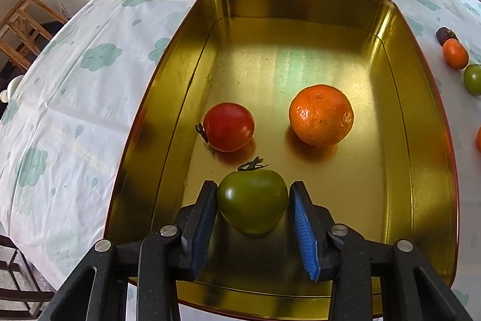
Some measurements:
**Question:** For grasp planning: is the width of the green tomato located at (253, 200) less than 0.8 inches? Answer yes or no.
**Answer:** No.

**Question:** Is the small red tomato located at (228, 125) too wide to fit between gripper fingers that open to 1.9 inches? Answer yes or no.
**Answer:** No.

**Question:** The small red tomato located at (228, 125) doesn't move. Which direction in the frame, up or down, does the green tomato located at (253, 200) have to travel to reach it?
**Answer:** Up.

